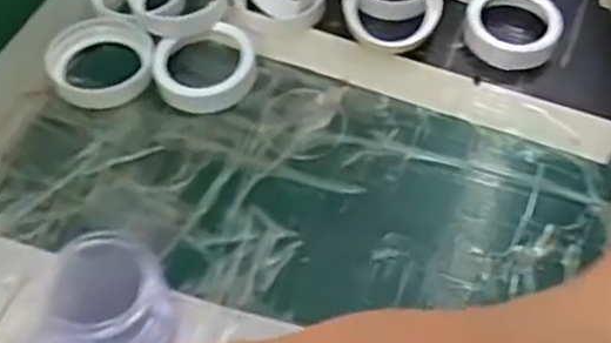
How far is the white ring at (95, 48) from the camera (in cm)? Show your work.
Edges: (43, 64), (152, 64)
Actual size ≈ 6.0 cm
Apparent size = 152 − 43 = 109 px
Focal length ≈ 790 px
Depth = focal length × actual size ÷ apparent size = 790 × 6.0 ÷ 109 = 43.5 cm
